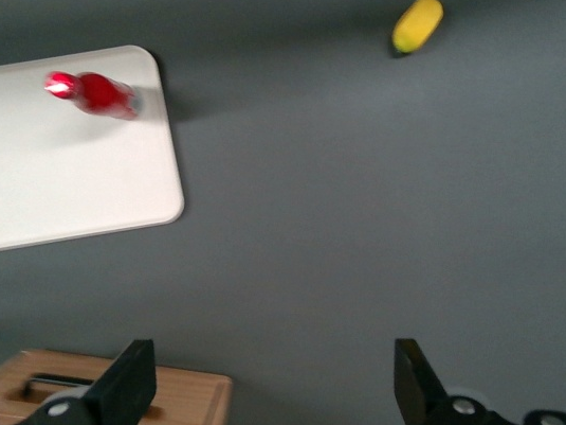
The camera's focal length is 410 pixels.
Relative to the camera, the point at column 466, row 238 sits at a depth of 25 inches.
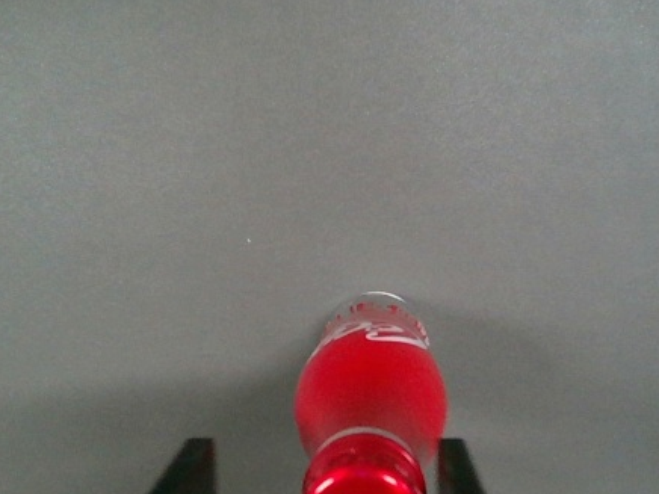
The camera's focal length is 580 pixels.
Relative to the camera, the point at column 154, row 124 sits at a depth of 12 inches.
